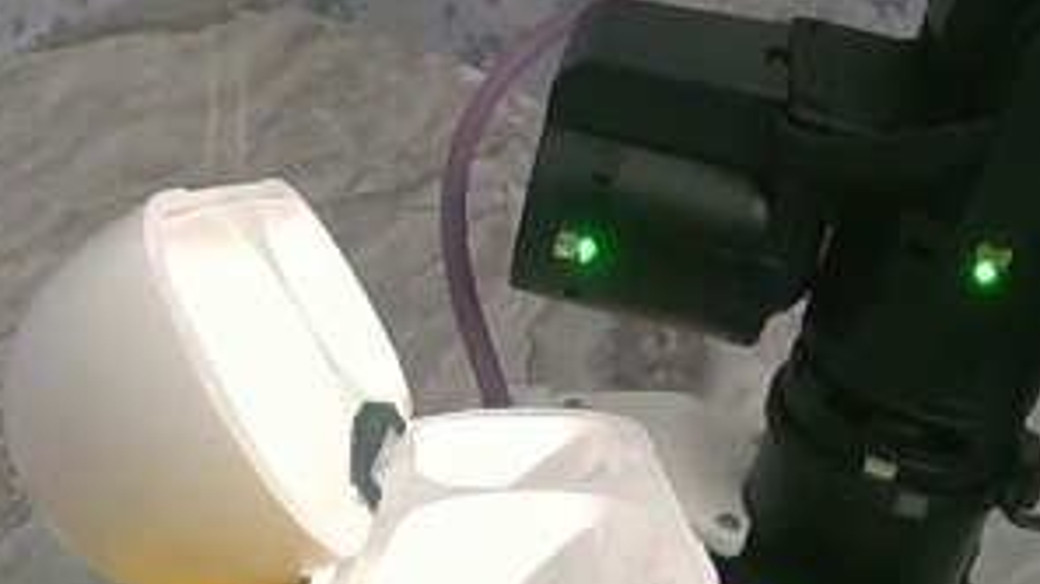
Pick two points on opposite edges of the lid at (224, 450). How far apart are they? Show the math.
Actual span: about 2.2 cm
Endpoints: (122, 221), (283, 582)
Span in pixels = sqrt((283 - 122)^2 + (582 - 221)^2) = 395 px
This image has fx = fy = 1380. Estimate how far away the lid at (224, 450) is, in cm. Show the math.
Distance = focal length * actual span / span in pixels = 1380 * 2.2 / 395 = 7.7 cm
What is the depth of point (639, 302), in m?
0.290
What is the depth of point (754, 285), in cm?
28.1
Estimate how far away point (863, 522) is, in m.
0.296
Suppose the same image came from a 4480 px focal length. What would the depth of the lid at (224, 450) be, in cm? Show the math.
Distance = focal length * actual span / span in pixels = 4480 * 2.2 / 395 = 25.0 cm
